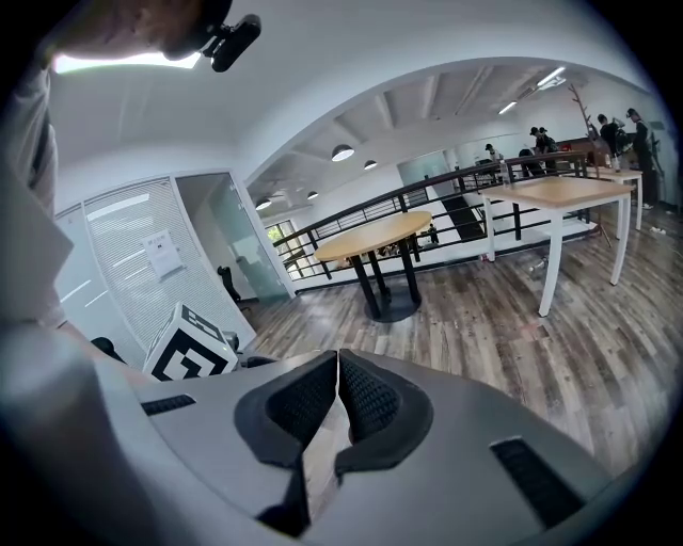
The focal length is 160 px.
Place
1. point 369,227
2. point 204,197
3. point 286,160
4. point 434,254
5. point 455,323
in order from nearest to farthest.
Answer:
point 455,323
point 369,227
point 434,254
point 204,197
point 286,160

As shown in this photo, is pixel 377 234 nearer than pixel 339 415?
No

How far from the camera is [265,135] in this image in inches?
69.93

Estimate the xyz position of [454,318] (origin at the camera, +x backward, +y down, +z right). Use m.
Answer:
(-1.032, 0.359, 0.851)

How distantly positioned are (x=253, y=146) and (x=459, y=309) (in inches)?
127.77

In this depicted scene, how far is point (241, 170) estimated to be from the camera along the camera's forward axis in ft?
7.055

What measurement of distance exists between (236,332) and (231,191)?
6.956 feet

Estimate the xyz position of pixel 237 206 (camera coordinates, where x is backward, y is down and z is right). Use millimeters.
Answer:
(-2220, -1024, -1637)

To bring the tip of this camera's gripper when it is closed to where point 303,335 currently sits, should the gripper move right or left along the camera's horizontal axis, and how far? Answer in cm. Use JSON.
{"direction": "left", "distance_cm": 37.8}

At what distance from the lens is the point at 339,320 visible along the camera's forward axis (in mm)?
1606

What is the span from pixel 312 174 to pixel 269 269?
5.293 m

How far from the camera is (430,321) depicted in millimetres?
1114

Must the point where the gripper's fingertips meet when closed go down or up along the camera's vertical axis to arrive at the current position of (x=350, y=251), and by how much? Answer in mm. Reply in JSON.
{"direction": "up", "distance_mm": 166}

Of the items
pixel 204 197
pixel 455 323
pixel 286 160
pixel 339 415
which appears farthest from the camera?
pixel 286 160

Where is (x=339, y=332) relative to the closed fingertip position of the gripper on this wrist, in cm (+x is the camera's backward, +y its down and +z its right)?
(-134.1, 52.6, 0.5)

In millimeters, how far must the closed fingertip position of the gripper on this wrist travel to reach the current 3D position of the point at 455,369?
1034

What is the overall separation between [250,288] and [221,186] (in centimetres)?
200.6

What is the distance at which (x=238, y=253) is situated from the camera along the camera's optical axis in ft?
8.882

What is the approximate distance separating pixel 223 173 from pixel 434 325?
325.2cm

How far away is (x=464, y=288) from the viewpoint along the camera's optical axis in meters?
1.229

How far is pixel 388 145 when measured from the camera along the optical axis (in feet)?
17.863

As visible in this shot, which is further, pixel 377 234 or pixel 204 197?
pixel 204 197

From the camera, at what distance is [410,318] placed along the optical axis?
4.073 feet

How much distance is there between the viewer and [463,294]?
3.851 feet

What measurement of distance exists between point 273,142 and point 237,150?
891mm

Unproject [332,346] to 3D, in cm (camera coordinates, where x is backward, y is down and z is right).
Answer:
(-131.1, 65.3, -6.6)

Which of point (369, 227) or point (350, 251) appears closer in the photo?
point (350, 251)
